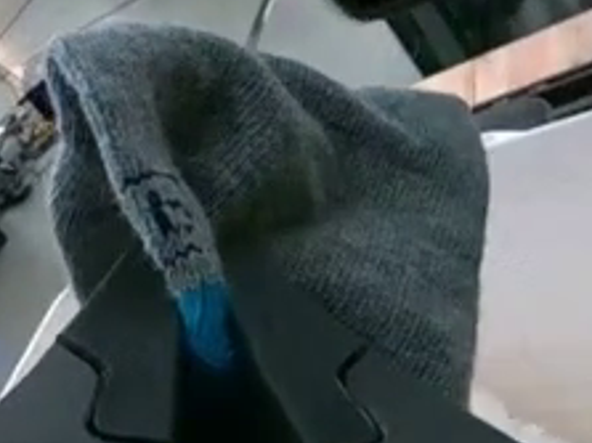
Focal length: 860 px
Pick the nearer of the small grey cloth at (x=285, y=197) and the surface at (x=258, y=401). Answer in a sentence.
It looks like the surface at (x=258, y=401) is nearer.
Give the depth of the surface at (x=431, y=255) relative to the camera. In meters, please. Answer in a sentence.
It's about 0.13 m away.
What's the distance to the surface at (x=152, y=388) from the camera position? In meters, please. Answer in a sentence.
I'd say 0.07 m.
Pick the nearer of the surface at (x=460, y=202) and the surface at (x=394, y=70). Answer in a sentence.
It looks like the surface at (x=460, y=202) is nearer.
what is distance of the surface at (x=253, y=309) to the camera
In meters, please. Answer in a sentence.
It's roughly 0.09 m from the lens.
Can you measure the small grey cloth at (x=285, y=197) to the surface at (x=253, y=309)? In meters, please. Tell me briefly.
About 0.03 m apart.
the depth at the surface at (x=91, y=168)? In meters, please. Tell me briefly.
Somewhere near 0.10 m.
